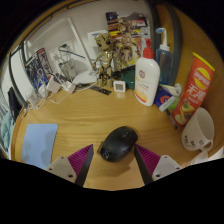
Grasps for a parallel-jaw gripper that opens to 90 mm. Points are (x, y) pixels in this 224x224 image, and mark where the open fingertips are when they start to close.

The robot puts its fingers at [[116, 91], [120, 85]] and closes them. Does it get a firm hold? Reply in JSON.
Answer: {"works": true}

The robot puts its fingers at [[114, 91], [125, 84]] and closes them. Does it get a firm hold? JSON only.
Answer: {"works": false, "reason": "blocked"}

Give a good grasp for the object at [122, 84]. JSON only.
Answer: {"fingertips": [[112, 87], [127, 88]]}

